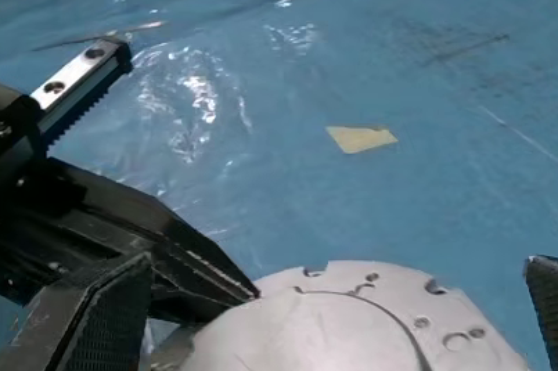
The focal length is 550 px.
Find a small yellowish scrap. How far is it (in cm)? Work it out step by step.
Pixel: (360, 139)
Edges: (333, 139), (396, 139)
Size in the image = 396 - 333 = 63 px
Physical size: about 3.0 cm
Depth = focal length * physical size / size in the image = 550 * 3.0 / 63 = 26.2 cm
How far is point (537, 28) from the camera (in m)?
0.31
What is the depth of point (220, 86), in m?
0.34
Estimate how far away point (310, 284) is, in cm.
13.3
